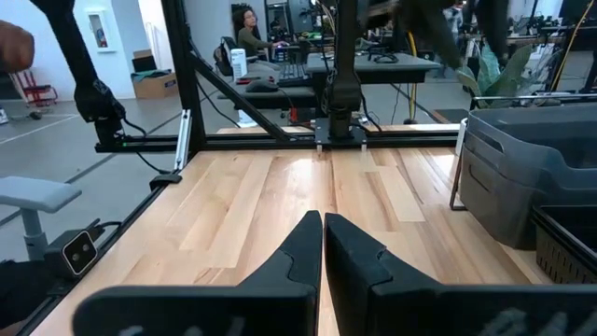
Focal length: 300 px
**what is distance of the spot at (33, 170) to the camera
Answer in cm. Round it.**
The spot at (33, 170) sits about 250 centimeters away.

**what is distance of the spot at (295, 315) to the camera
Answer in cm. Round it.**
The spot at (295, 315) sits about 4 centimeters away.

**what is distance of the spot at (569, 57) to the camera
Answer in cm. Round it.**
The spot at (569, 57) sits about 349 centimeters away.

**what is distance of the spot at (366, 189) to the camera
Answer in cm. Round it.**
The spot at (366, 189) sits about 56 centimeters away.

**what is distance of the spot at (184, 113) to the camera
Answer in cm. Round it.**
The spot at (184, 113) sits about 72 centimeters away.

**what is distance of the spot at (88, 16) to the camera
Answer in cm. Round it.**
The spot at (88, 16) sits about 410 centimeters away.

